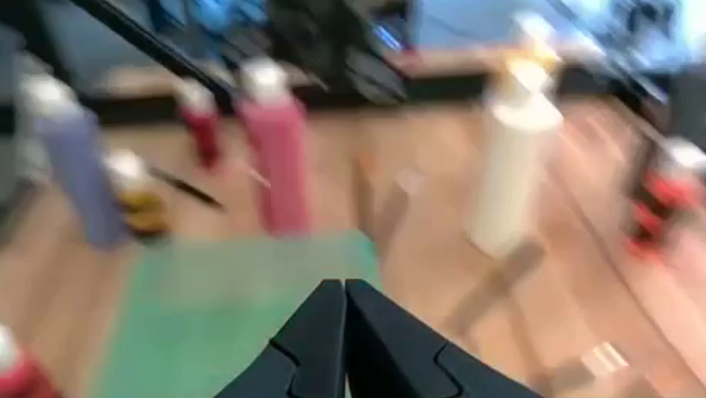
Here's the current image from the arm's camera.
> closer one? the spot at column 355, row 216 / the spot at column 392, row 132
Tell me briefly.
The spot at column 355, row 216, by the look of it.
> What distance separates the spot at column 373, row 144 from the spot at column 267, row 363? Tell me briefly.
Best guess: 55.6cm.
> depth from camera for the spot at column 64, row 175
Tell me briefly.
The spot at column 64, row 175 sits about 42.6cm away.
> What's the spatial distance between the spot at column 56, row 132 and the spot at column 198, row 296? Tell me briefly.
They're about 18.2cm apart.
